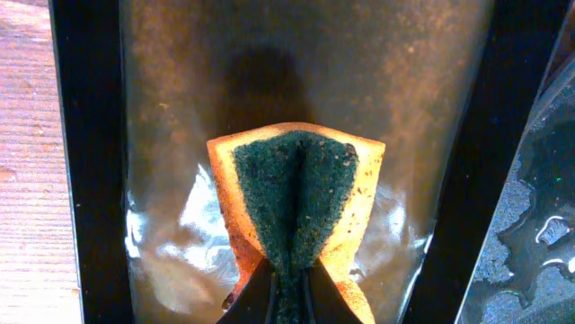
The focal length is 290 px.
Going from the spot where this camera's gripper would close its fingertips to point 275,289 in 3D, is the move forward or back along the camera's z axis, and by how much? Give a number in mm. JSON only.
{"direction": "back", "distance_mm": 25}

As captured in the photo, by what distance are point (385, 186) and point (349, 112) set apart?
49 mm

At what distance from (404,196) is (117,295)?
0.557 ft

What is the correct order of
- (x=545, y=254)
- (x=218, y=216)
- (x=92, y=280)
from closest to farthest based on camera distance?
(x=92, y=280) → (x=218, y=216) → (x=545, y=254)

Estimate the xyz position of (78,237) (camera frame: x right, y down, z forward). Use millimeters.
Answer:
(-87, 31, 120)

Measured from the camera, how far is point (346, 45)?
0.142 meters

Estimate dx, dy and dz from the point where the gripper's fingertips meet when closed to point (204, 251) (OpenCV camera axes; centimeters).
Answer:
(-4.9, 1.8, 7.4)

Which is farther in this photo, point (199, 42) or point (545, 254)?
point (545, 254)

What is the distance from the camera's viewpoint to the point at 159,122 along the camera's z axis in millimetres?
146

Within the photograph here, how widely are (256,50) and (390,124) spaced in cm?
7.9

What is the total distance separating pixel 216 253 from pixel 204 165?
0.054m

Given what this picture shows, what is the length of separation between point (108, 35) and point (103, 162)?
0.055 m

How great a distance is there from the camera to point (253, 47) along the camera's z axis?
13.9cm

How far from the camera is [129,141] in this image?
14.6 centimetres

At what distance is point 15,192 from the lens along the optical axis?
0.153 m

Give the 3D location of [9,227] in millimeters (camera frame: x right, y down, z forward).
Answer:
(-154, 35, 159)

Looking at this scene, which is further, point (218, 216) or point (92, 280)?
point (218, 216)

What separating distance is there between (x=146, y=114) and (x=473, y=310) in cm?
24.4

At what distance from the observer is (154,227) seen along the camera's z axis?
0.531 ft

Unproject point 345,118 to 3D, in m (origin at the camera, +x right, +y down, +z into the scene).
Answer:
(0.029, -0.023, 0.153)

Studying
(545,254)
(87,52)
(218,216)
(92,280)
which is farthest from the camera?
(545,254)

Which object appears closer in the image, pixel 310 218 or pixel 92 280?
pixel 310 218

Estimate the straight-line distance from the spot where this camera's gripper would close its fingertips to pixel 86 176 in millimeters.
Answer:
92

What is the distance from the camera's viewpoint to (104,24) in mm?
121

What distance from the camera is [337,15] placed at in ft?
0.453

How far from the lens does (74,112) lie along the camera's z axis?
10.9cm

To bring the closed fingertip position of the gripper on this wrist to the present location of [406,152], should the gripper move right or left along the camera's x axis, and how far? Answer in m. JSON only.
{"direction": "right", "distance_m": 0.066}
